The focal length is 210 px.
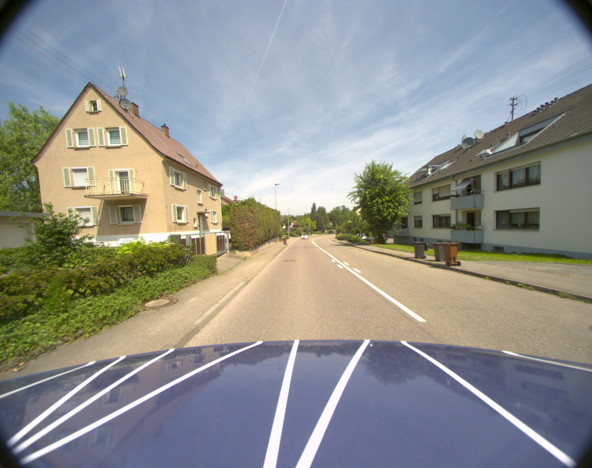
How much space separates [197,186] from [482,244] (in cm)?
2399

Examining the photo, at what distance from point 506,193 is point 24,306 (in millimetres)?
21102

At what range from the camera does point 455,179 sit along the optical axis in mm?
17329

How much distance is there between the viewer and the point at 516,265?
9.25m

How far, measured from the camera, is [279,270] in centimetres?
963

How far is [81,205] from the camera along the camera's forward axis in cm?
1465

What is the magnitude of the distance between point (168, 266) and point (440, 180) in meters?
22.1

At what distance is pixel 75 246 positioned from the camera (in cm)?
705

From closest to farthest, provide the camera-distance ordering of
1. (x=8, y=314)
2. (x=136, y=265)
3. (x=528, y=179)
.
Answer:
1. (x=8, y=314)
2. (x=136, y=265)
3. (x=528, y=179)

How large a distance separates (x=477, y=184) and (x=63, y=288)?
2361 cm

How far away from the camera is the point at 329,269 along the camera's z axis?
9882 millimetres

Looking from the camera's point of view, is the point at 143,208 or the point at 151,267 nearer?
the point at 151,267

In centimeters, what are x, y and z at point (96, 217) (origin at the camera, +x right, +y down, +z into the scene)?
(-1412, -130, 1464)

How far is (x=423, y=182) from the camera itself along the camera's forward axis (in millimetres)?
22478

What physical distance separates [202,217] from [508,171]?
24.1 metres

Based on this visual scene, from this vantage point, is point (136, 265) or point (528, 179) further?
point (528, 179)

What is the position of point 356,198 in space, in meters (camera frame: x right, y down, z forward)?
(6.70, -4.30, 23.52)

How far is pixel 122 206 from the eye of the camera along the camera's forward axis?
1463cm

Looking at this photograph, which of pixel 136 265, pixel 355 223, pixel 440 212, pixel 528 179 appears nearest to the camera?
pixel 136 265

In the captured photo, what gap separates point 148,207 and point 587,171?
2471 centimetres

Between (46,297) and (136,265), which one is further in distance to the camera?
(136,265)

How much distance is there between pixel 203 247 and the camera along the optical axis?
35.2 feet

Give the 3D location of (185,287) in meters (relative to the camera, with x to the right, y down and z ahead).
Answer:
(-3.04, 1.40, 5.65)
